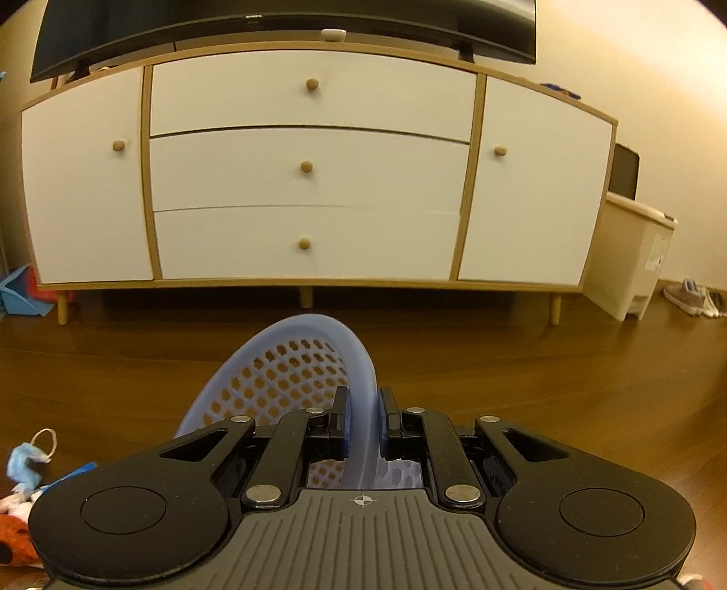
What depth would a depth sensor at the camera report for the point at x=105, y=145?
I'd estimate 44.2 cm.

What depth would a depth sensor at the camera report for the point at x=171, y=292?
I'd estimate 82.2 cm.

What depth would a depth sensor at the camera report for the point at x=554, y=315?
I'd estimate 81.5 cm.

